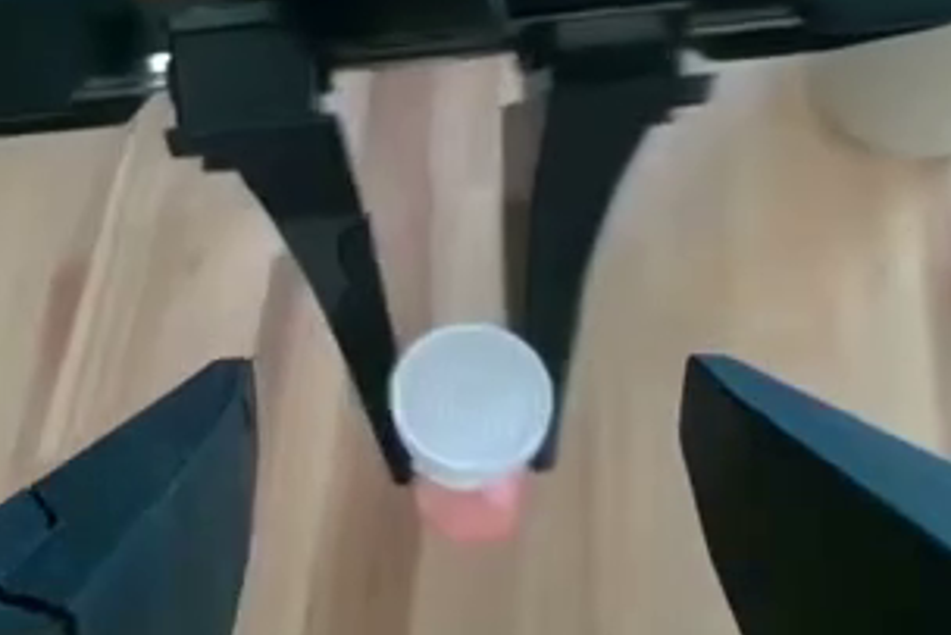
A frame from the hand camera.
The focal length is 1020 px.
Input: How far does the cap lie from the point of view of this shot? No need to be exact.
Output: about 0.16 m
Input: How wide is the cap from the gripper's point of view? No need to be exact.
Output: about 0.03 m
